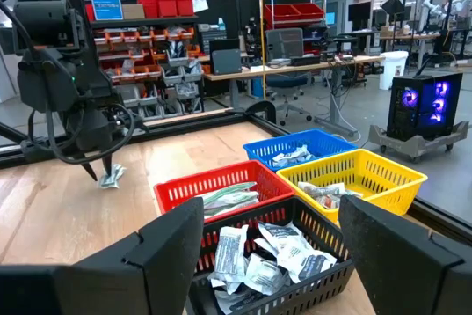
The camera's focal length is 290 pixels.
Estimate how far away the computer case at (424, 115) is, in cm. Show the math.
Actual span ≈ 50.1 cm
Edges: (424, 76), (424, 138)
Apparent span = 138 − 76 = 62 px
Distance from the camera = focal length × actual span ÷ apparent span = 290 × 50.1 ÷ 62 = 234.3 cm
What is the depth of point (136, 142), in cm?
71.9
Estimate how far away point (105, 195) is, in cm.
47.6
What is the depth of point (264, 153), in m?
0.496
